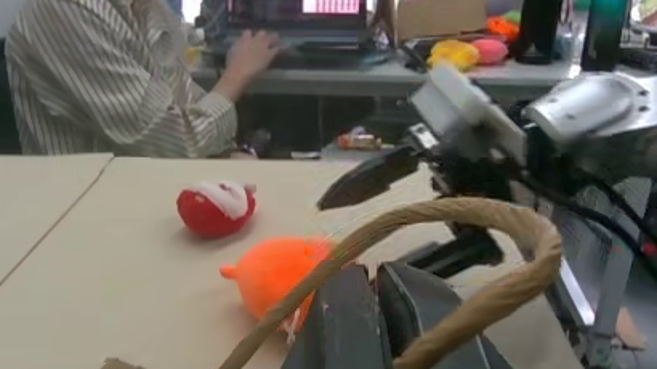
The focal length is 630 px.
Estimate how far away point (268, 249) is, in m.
0.465
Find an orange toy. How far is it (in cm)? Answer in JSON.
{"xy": [281, 262], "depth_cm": 44.3}
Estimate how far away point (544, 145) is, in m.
0.353
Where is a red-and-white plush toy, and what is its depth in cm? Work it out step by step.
Position in the image: (217, 209)
Edge pixels: (179, 213), (255, 206)
Size in pixels = √((255 - 179)² + (213 - 206)²) = 76 px
True size ≈ 6.8 cm
Depth = focal length · true size / size in pixels = 630 · 6.8 / 76 = 56.4 cm
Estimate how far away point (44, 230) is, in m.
0.551
